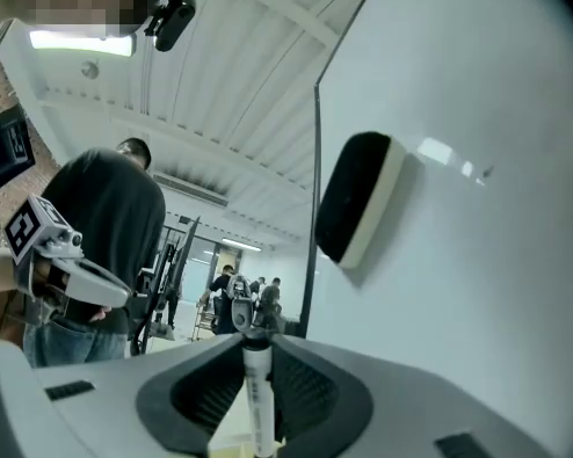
The z-distance from the camera to the spot at pixel (291, 136) is 2.02 metres.
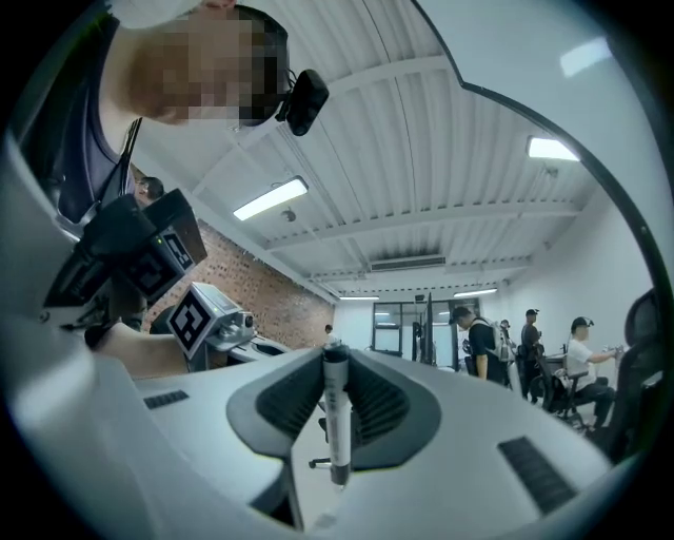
The z-distance from the camera to the spot at pixel (299, 156) is 1.56 metres.
